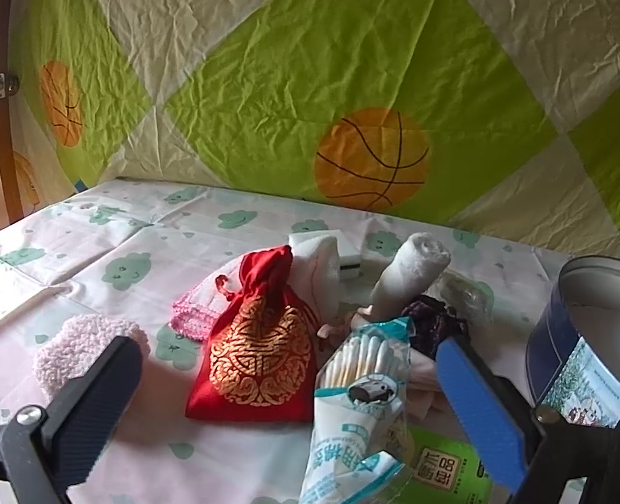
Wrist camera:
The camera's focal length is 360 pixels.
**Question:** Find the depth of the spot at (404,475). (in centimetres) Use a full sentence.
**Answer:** From the lens, the spot at (404,475) is about 10.8 cm away.

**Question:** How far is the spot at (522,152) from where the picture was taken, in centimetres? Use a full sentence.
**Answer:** The spot at (522,152) has a depth from the camera of 38.8 cm.

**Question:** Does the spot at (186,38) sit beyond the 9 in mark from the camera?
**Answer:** Yes.

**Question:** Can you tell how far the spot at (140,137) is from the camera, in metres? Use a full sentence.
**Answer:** The spot at (140,137) has a depth from the camera of 0.498 m.

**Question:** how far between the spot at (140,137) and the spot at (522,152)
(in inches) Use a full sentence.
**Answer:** The segment joining the spot at (140,137) and the spot at (522,152) has a length of 22.0 in.

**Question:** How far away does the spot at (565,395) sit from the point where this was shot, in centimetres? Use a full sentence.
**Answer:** The spot at (565,395) is at a depth of 16.9 cm.

